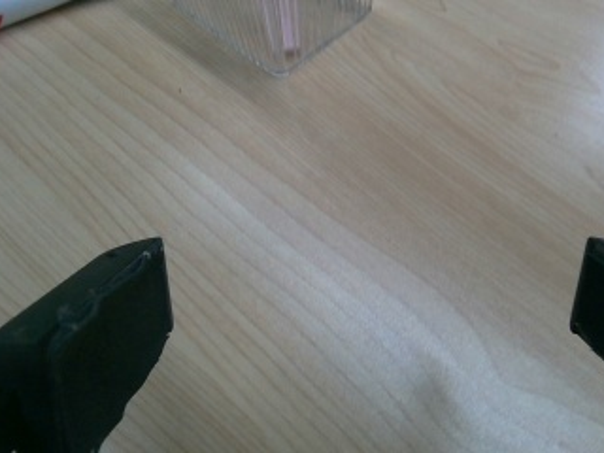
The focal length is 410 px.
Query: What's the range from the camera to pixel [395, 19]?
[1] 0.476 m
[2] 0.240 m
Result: 2
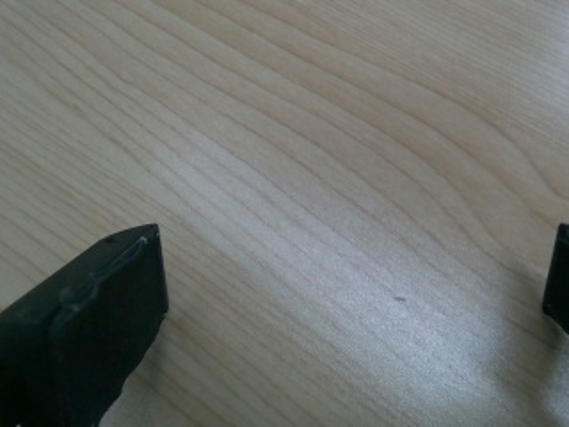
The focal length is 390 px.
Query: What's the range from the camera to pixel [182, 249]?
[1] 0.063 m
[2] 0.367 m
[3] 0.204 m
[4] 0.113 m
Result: 4
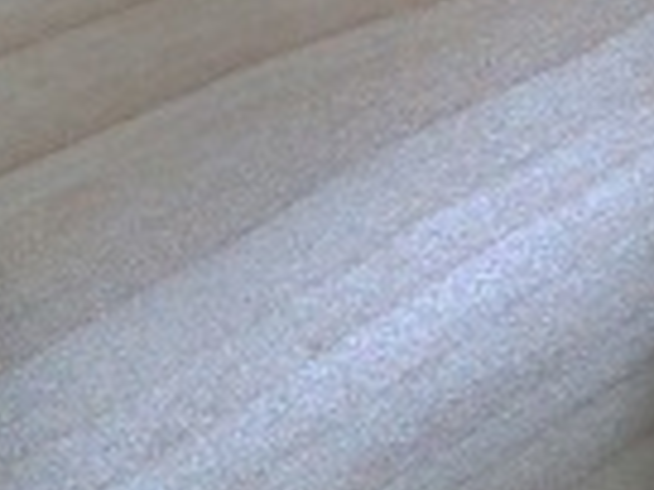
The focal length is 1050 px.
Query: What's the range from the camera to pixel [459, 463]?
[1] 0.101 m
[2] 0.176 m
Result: 1
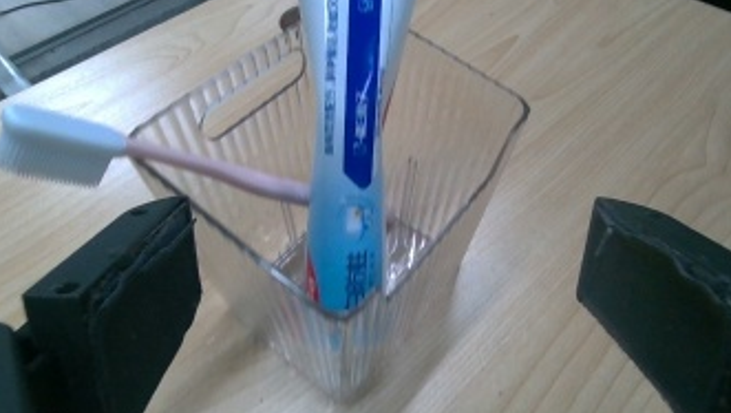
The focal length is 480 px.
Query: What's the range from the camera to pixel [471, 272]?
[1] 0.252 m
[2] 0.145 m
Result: 1
